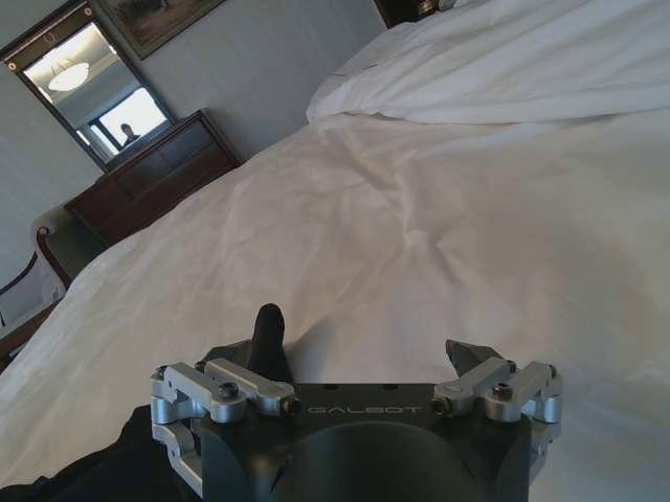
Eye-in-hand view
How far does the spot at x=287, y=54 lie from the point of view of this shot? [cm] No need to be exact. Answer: From where the picture was taken, the spot at x=287, y=54 is about 319 centimetres away.
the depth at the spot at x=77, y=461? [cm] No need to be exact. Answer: The depth of the spot at x=77, y=461 is 39 centimetres.
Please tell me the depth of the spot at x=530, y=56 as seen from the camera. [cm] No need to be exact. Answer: The estimated depth of the spot at x=530, y=56 from the camera is 44 centimetres.
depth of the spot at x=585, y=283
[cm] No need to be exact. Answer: The distance between the camera and the spot at x=585, y=283 comes out to 24 centimetres.
